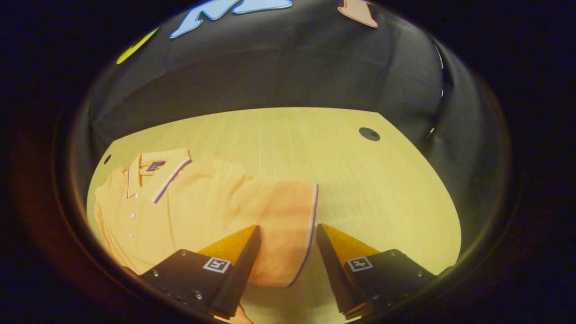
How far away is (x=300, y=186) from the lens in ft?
0.57

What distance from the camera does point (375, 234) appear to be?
0.427 feet

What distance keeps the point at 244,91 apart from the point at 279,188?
294 mm

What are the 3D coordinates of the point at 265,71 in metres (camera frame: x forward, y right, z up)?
(0.270, -0.055, 0.256)

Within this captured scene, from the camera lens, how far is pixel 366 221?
0.14 meters

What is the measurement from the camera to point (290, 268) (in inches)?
4.13

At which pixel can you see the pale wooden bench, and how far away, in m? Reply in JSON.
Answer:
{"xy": [382, 189], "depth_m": 0.175}

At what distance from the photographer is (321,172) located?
0.642 feet

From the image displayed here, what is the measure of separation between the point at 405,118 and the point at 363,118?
0.722ft

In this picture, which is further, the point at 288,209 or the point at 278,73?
the point at 278,73

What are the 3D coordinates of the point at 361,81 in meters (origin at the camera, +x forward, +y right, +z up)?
(0.301, 0.206, 0.271)

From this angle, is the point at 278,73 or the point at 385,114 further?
the point at 385,114

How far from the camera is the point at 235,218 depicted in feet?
0.48

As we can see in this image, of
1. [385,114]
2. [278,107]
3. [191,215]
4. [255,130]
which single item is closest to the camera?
[191,215]

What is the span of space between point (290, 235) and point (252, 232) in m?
0.04

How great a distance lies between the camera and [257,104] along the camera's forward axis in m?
0.34

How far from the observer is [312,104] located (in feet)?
1.17

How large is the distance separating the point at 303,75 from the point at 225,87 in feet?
0.65
